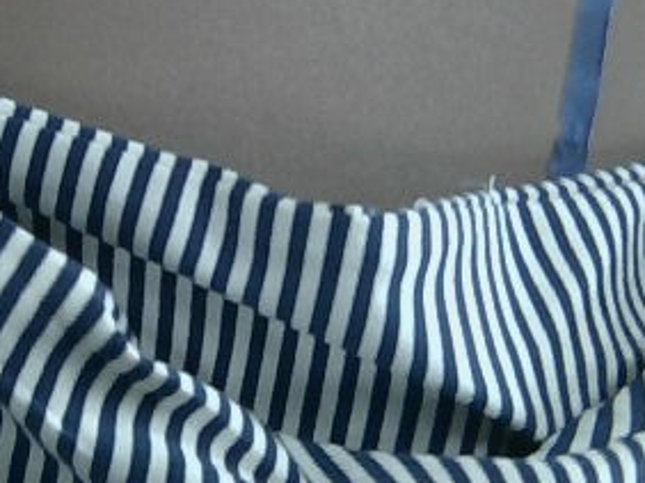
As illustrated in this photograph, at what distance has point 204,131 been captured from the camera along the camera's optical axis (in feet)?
0.745

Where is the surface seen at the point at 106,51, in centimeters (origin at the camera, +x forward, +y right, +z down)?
(22.0, -4.5, -4.0)

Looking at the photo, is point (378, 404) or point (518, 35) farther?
point (518, 35)

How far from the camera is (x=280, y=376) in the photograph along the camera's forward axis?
22.3 centimetres

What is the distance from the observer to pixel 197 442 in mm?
203

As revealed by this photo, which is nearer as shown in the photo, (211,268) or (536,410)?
(211,268)

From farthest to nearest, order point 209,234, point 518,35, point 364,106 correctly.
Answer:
point 518,35 > point 364,106 > point 209,234

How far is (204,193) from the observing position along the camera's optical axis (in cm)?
21.6

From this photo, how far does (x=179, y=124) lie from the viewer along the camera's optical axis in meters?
0.225

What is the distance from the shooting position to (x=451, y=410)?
0.768 feet

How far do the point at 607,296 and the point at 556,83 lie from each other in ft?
0.174

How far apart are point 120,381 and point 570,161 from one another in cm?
12.9

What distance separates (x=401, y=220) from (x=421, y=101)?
0.117 ft

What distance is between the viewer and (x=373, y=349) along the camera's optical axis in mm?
225

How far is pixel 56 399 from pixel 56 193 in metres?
0.040

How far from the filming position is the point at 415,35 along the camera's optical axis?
254mm

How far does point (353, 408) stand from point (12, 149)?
0.089 meters

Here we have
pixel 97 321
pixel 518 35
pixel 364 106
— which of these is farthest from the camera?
pixel 518 35

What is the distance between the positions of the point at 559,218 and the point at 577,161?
0.81 inches

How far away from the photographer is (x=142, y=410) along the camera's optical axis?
0.655 feet

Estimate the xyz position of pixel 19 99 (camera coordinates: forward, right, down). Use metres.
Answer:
(0.210, -0.061, -0.029)

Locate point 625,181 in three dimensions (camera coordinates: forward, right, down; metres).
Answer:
(0.267, 0.071, -0.014)
